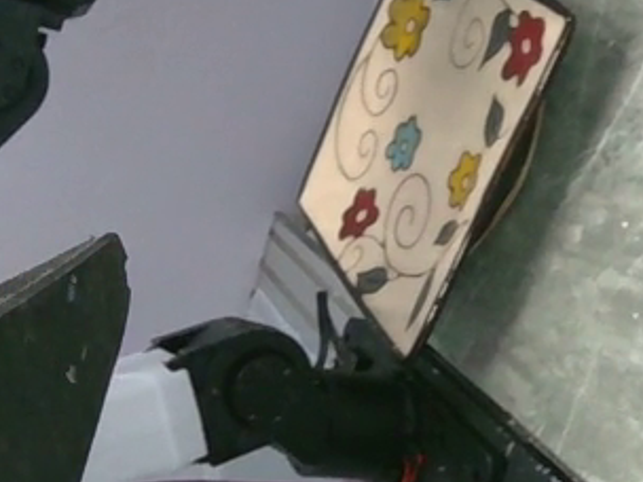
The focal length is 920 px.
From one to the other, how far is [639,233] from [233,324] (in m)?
0.23

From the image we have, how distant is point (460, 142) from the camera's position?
0.51 metres

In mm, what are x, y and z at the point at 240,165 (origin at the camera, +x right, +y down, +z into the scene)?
(-68, -66, 803)

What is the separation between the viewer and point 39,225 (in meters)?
0.76

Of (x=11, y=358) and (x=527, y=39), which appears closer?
(x=11, y=358)

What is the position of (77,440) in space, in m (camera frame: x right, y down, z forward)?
(-0.034, 0.028, 0.137)

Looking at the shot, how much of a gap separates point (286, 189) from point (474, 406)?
0.36 metres

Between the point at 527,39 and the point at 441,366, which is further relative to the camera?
the point at 441,366

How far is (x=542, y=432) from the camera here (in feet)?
1.52

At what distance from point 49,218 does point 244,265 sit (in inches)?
6.64

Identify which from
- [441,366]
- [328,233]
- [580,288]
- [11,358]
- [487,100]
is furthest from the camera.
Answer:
[328,233]

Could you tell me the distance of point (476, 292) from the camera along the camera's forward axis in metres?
0.53

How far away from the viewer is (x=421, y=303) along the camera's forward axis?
506 millimetres

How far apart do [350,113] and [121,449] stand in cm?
27.5

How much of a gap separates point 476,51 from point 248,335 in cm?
20.3

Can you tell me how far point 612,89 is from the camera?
451 mm

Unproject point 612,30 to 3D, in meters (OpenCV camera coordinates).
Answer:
(0.152, -0.110, 0.458)

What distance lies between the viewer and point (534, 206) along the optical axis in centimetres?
49.7

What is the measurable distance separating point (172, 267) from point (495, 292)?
370 mm

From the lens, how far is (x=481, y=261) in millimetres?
536

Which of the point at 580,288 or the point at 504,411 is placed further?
the point at 504,411

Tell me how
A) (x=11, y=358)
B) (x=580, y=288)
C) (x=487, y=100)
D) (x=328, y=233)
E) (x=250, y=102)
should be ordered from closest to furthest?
(x=11, y=358) < (x=580, y=288) < (x=487, y=100) < (x=328, y=233) < (x=250, y=102)

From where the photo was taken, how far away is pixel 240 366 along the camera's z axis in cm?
49.6
